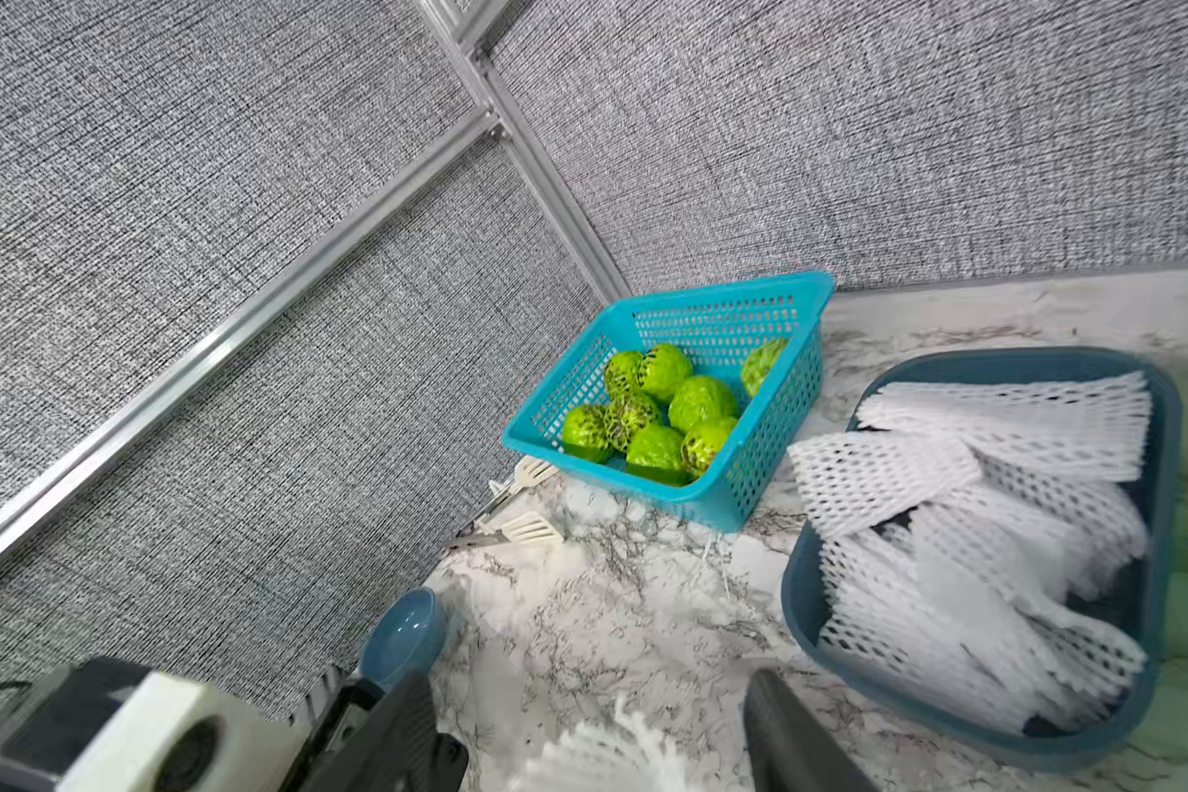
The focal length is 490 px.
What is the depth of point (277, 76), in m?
0.639
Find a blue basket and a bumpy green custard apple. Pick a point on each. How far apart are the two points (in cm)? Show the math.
Blue basket: at (718, 319), depth ~ 58.5 cm
Bumpy green custard apple: at (665, 368), depth ~ 60.1 cm
Gap across the image ~ 8.1 cm
Depth gap = 60.1 - 58.5 = 1.6 cm
Distance = sqrt(gap across the image**2 + depth gap**2) = sqrt(8.1**2 + 1.6**2) = 8.3 cm
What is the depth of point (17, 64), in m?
0.509
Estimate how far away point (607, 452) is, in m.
0.625
